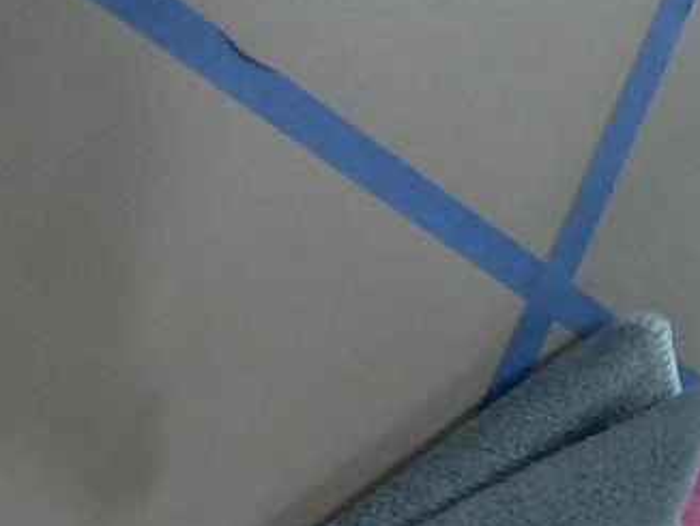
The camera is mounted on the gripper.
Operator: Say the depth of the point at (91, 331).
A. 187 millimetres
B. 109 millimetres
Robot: A.
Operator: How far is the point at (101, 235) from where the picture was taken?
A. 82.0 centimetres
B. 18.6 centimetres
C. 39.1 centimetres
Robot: B.
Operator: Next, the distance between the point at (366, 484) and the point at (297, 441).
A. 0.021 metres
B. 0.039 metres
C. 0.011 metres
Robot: A.
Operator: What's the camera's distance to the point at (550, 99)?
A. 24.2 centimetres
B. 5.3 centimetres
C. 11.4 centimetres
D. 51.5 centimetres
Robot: A.
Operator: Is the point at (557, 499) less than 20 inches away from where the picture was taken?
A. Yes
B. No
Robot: A.
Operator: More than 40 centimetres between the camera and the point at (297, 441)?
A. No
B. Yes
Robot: A.
